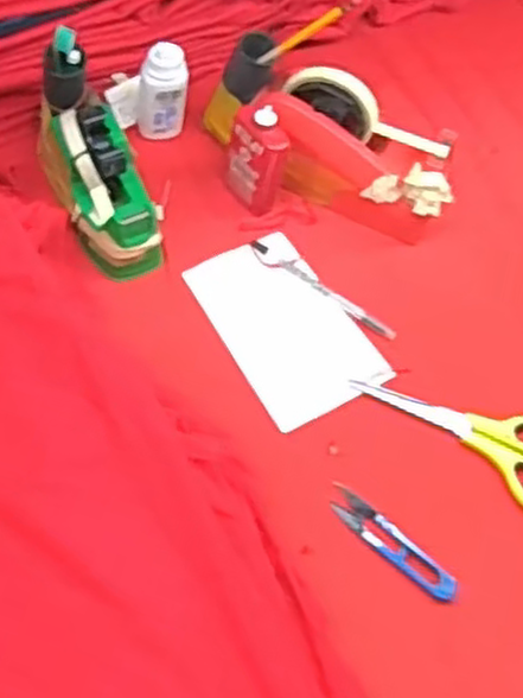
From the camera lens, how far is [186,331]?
74.2 centimetres

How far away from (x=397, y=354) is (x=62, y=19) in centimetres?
43.8

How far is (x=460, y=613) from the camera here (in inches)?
27.02

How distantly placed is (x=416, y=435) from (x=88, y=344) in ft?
0.895

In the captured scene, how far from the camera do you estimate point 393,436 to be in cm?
74.4

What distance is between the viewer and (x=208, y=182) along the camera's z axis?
831 millimetres

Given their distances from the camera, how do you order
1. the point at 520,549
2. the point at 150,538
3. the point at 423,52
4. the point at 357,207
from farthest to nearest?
1. the point at 423,52
2. the point at 357,207
3. the point at 520,549
4. the point at 150,538

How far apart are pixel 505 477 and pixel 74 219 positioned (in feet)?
1.341

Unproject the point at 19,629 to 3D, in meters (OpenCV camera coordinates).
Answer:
(-0.155, 0.175, 0.574)

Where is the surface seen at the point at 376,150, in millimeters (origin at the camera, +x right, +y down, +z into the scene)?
(104, -182, 803)

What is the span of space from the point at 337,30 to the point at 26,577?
65.6 cm

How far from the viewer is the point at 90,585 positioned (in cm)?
59.8

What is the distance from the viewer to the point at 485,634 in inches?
26.90

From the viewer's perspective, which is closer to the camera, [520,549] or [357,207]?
[520,549]

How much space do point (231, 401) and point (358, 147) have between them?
0.856ft

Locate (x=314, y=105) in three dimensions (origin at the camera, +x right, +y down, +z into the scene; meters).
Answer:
(0.049, -0.222, 0.792)

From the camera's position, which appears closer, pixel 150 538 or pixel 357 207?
pixel 150 538

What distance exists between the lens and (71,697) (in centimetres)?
57.2

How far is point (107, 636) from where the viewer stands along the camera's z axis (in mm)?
590

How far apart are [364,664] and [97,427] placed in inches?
9.57

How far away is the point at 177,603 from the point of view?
61.0 cm

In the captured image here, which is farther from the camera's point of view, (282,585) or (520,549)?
(520,549)

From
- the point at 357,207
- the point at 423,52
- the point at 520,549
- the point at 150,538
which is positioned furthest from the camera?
the point at 423,52
